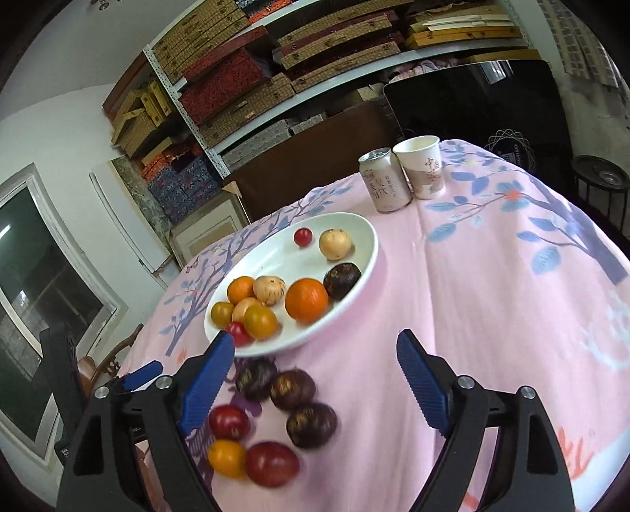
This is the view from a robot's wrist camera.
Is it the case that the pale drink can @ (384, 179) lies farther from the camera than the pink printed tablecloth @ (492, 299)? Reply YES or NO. YES
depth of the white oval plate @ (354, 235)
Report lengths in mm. 324
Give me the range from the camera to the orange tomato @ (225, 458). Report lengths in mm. 140
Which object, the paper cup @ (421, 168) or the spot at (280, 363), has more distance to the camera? paper cup @ (421, 168)
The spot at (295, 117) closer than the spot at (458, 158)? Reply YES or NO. NO
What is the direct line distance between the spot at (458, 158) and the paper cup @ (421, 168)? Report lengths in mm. 150
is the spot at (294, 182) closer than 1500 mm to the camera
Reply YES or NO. YES
